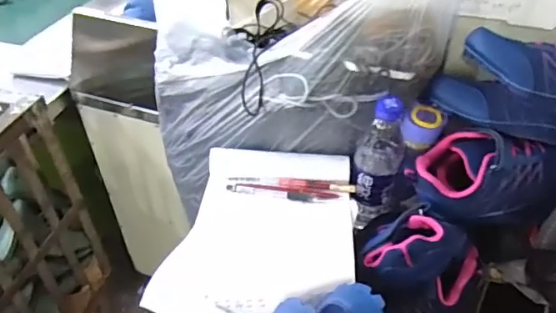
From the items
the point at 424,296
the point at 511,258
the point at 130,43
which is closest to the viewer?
the point at 424,296

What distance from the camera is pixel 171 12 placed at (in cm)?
73.8

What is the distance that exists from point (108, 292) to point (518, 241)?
3.899 feet

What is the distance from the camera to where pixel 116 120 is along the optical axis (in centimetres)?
112.2

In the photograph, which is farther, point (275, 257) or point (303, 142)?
point (303, 142)

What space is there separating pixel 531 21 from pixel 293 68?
0.979ft

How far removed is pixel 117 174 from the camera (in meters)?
1.255

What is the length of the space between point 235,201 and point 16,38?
4.020 feet

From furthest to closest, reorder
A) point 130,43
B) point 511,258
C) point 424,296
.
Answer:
point 130,43 > point 511,258 > point 424,296

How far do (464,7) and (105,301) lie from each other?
4.112 feet

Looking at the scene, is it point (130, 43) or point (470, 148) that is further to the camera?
point (130, 43)

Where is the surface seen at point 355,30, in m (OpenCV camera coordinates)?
(0.092, -0.150, 0.602)

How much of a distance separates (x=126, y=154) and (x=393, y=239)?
77.3 centimetres

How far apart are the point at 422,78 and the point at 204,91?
0.305 metres

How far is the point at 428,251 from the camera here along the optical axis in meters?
0.566

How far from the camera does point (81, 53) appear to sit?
1.057 m

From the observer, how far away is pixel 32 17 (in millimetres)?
1572

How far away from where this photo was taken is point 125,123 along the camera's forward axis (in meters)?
1.133

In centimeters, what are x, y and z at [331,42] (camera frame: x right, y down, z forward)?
(6.5, -13.8, 61.1)

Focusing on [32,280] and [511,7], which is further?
[32,280]

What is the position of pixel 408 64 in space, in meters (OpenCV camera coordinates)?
(0.159, -0.112, 0.614)

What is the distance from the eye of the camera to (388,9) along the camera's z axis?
58.7cm

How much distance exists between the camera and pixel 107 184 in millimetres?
1298
